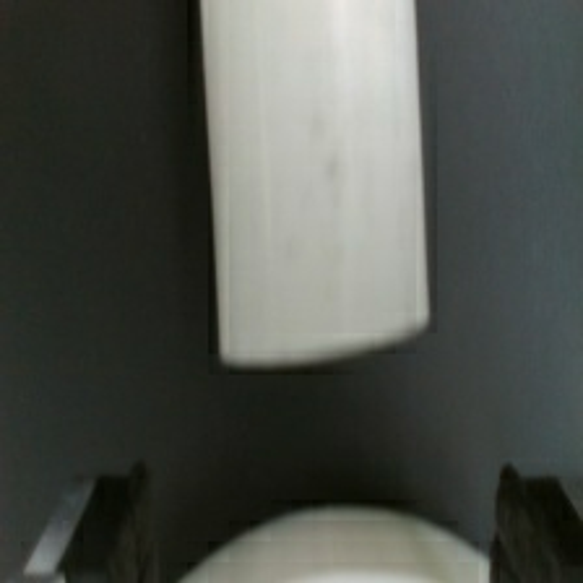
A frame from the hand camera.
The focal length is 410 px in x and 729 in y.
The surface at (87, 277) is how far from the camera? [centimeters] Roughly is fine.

~11 cm.

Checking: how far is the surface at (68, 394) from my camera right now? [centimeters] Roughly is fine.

~11 cm.

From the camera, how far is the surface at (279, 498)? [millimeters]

~118 mm.

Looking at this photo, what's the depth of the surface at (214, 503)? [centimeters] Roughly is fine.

~12 cm.

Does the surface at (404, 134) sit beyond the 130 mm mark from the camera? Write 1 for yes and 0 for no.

0

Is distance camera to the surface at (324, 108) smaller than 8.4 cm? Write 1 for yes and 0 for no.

1

